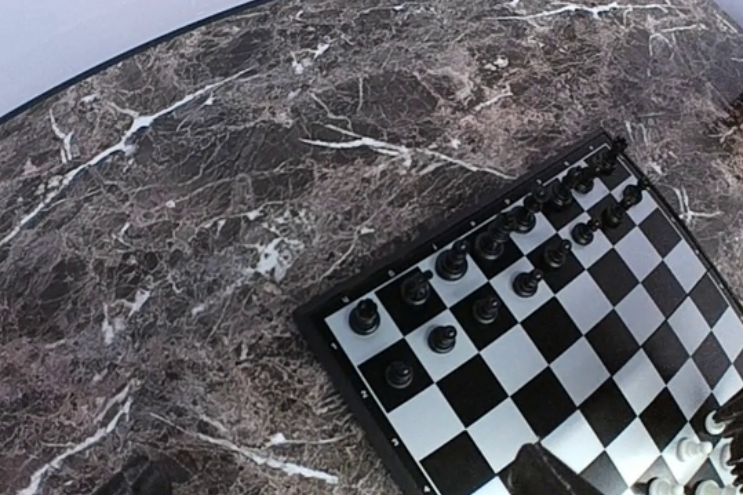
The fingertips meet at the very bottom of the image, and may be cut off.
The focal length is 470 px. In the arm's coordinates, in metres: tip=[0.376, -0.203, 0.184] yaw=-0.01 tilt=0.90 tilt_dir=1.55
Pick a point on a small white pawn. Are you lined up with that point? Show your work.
Small white pawn: at (691, 450)
Going straight down, the gripper lands at: (336, 470)
Error right in the image ≈ 0.221 m
Error up in the image ≈ -0.018 m (measured in the arm's xy plane; from this camera angle, the point appears above the landing spot)
Image right, in the arm's axes = (cos(yaw), sin(yaw)) = (cos(-0.01), sin(-0.01)) = (1.000, -0.010)
Image up, in the arm's axes = (-sin(yaw), cos(yaw)) = (0.010, 1.000)
Move = error right * image right + error up * image up = 0.221 * (1.000, -0.010) + (-0.018) * (0.010, 1.000) = (0.221, -0.020) m
Target = tip + move = (0.376, -0.203) + (0.221, -0.020) = (0.597, -0.223) m
Distance to move = sqrt(0.221^2 + (-0.020)^2) = 0.222 m
Lined up (within 0.02 m)? 0.222 >= 0.02, so no
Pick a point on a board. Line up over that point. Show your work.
Board: at (608, 367)
Going straight down, the gripper lands at: (336, 470)
Error right in the image ≈ 0.167 m
Error up in the image ≈ 0.046 m
Image right, in the arm's axes = (cos(yaw), sin(yaw)) = (cos(-0.01), sin(-0.01)) = (1.000, -0.010)
Image up, in the arm's axes = (-sin(yaw), cos(yaw)) = (0.010, 1.000)
Move = error right * image right + error up * image up = 0.167 * (1.000, -0.010) + 0.046 * (0.010, 1.000) = (0.167, 0.044) m
Target = tip + move = (0.376, -0.203) + (0.167, 0.044) = (0.543, -0.159) m
Distance to move = sqrt(0.167^2 + 0.044^2) = 0.173 m
Lined up before moving (within 0.02 m)? 0.173 >= 0.02, so no
